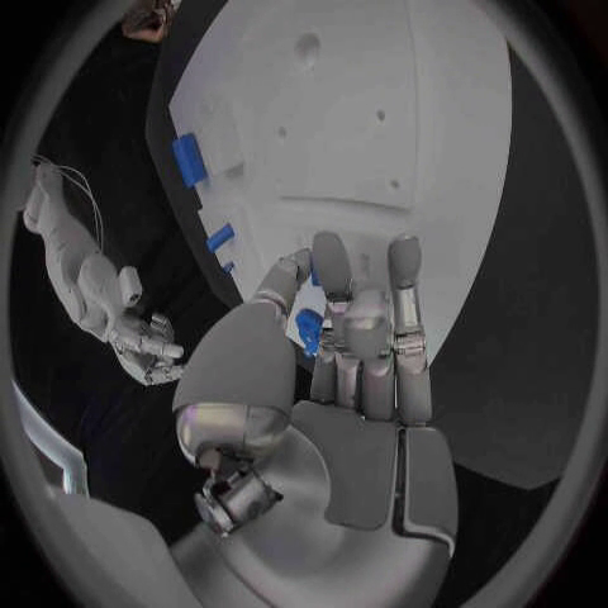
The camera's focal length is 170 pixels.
- Using depth, how far is the point at 354,117 from the point at 430,246?
- 3.2 inches.
- How much distance separates the camera from the point at 354,117?
- 3.0 inches.
- depth of the point at 378,260
- 4.7 inches.
- What depth does the camera see the point at 371,202 at?
- 3.9 inches.
- Camera distance of the point at 195,203?
- 10.7 inches.
